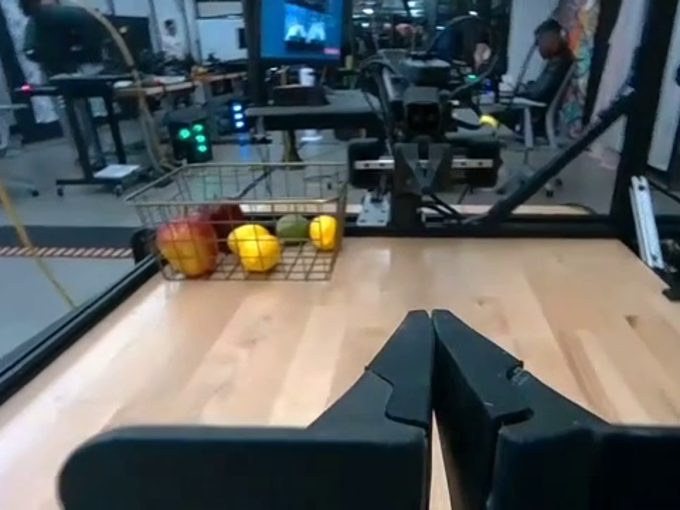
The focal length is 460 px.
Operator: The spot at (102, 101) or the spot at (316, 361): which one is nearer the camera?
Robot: Between the spot at (102, 101) and the spot at (316, 361), the lens is nearest to the spot at (316, 361).
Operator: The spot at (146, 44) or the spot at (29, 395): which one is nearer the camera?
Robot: Between the spot at (146, 44) and the spot at (29, 395), the lens is nearest to the spot at (29, 395).
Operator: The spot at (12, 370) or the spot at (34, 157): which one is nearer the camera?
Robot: Between the spot at (12, 370) and the spot at (34, 157), the lens is nearest to the spot at (12, 370).
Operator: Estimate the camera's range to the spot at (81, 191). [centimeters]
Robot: The distance from the camera to the spot at (81, 191) is 480 centimeters.
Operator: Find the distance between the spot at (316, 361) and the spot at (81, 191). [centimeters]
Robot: From the spot at (316, 361) to the spot at (81, 191) it is 505 centimeters.
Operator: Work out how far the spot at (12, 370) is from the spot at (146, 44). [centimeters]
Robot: The Euclidean distance from the spot at (12, 370) to the spot at (146, 44) measures 528 centimeters.
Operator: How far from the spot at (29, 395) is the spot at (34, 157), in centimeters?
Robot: Measured in 3D, the distance from the spot at (34, 157) to the spot at (29, 395) is 588 centimeters.
